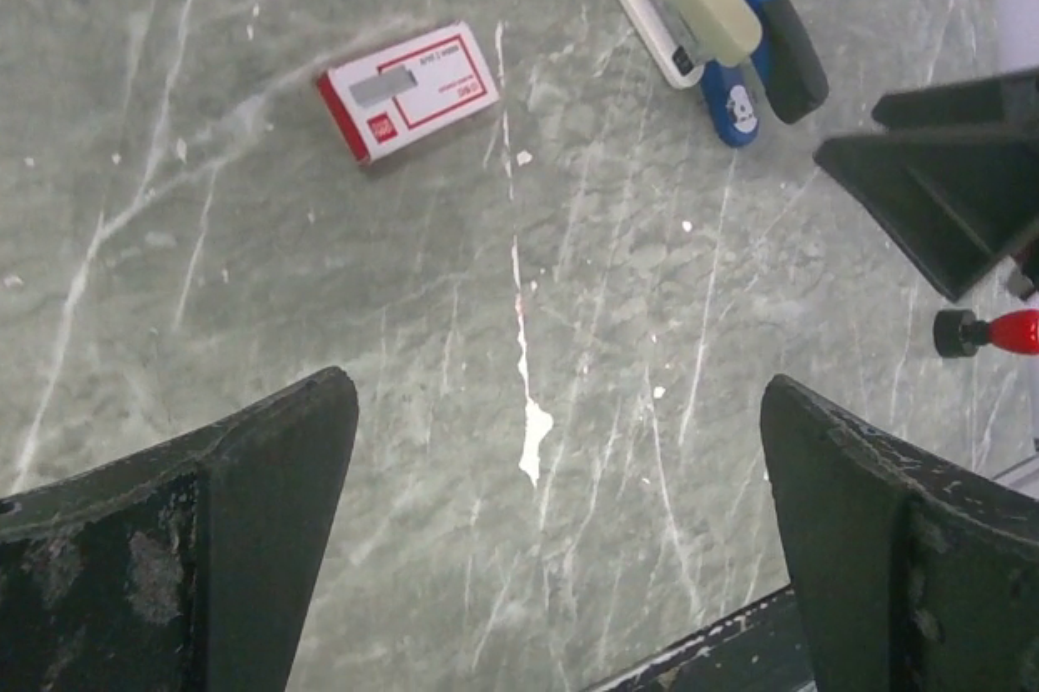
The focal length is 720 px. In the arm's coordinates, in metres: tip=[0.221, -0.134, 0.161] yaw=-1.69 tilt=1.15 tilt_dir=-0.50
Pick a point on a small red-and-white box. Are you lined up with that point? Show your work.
Small red-and-white box: pixel (416, 87)
Where the gripper would land, going straight down: (299, 378)
Error right in the picture ≈ 0.033 m
Error up in the picture ≈ 0.117 m
Picture right, in the arm's axes = (cos(yaw), sin(yaw)) = (cos(-1.69), sin(-1.69)) = (-0.119, -0.993)
Picture up, in the arm's axes = (-sin(yaw), cos(yaw)) = (0.993, -0.119)
Move = error right × picture right + error up × picture up = 0.033 × (-0.119, -0.993) + 0.117 × (0.993, -0.119) = (0.112, -0.047) m
Goal = tip + move = (0.221, -0.134) + (0.112, -0.047) = (0.333, -0.181) m
Distance to move = √(0.112² + (-0.047)²) = 0.121 m
Lined up (within 0.02 m)? 0.121 ≥ 0.02, so no
